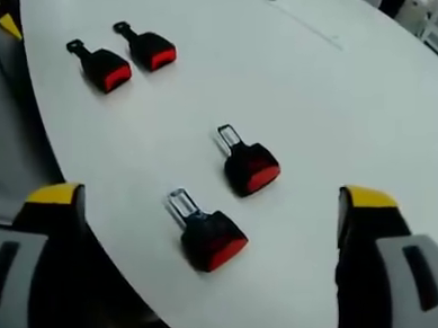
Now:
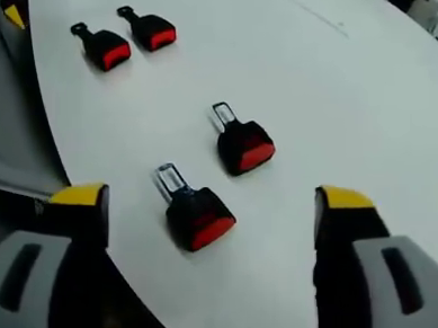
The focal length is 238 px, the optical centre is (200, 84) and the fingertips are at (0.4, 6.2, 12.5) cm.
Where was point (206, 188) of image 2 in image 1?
[218, 212]
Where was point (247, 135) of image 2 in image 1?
[253, 158]
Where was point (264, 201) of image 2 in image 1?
[273, 220]
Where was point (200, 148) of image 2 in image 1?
[208, 171]
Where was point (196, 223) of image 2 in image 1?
[210, 245]
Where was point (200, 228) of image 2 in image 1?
[215, 249]
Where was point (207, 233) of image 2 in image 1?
[222, 254]
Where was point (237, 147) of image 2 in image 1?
[244, 169]
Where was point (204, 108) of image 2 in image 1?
[208, 130]
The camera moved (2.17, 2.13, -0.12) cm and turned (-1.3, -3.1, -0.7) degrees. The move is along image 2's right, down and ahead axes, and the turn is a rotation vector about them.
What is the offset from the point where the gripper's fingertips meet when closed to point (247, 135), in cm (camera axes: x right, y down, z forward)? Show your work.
Match in image 1: (253, 158)
Lens distortion: too large to triangulate
Estimated depth: about 23.6 cm
Right of the camera: about 4.8 cm
Down from the camera: about 5.3 cm
From the fingertips = (right, down, depth) - fingertips = (4.8, 5.3, 23.6) - (0.4, 6.2, 12.5) = (4.4, -0.9, 11.1) cm
Between the fingers? no
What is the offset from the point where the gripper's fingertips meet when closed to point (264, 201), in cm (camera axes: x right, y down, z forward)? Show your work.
Match in image 1: (273, 220)
Lens distortion: too large to triangulate
Estimated depth: about 21.9 cm
Right of the camera: about 6.6 cm
Down from the camera: about 12.1 cm
From the fingertips = (right, down, depth) - fingertips = (6.6, 12.1, 21.9) - (0.4, 6.2, 12.5) = (6.2, 5.9, 9.4) cm
Between the fingers? no
